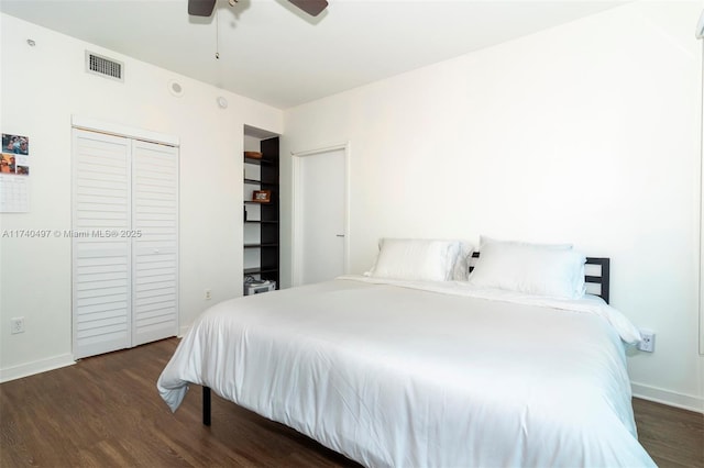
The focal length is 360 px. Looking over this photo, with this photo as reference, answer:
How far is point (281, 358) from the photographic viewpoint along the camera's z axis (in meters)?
1.52

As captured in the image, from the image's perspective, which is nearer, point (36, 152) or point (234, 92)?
point (36, 152)

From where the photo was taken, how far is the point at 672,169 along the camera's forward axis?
2.19 meters

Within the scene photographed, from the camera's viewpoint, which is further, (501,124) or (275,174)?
(275,174)

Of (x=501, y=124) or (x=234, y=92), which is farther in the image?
(x=234, y=92)

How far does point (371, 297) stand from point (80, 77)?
9.54 ft

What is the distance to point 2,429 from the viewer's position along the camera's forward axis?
1893mm

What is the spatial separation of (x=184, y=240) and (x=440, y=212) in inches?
98.7

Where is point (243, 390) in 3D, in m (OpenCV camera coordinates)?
(-0.50, 0.72, 1.65)

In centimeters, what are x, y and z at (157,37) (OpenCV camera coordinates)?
(-153, -154, 282)

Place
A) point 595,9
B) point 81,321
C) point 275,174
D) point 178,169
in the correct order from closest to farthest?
point 595,9, point 81,321, point 178,169, point 275,174

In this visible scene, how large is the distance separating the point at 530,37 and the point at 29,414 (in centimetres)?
412

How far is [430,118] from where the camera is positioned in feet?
10.7

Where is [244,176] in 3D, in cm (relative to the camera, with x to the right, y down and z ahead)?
(-139, -75, 463)

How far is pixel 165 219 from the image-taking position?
3408 millimetres

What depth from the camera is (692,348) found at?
2160 millimetres

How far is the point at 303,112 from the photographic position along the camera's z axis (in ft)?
14.1

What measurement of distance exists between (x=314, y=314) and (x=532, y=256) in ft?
4.90

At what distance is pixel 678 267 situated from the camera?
218 centimetres

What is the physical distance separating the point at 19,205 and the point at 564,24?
4.11 metres

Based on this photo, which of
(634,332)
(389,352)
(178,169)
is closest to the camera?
(389,352)

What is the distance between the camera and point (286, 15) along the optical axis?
2.50 meters

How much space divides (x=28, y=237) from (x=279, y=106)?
9.22ft
